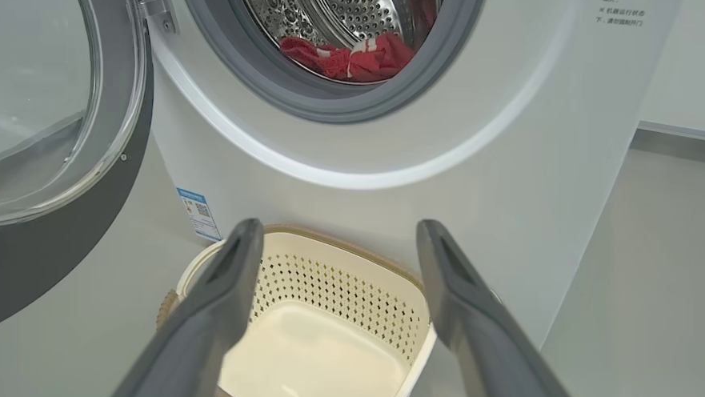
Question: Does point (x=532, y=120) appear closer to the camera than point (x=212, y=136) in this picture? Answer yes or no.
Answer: Yes

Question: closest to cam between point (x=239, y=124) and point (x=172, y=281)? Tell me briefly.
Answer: Looks like point (x=239, y=124).

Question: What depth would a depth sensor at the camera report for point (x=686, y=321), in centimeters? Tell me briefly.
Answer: About 55.8 centimeters from the camera.

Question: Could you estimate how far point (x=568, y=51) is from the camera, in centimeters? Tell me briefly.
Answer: It's 29.8 centimeters away.

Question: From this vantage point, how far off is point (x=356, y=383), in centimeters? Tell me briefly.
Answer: 48.7 centimeters.

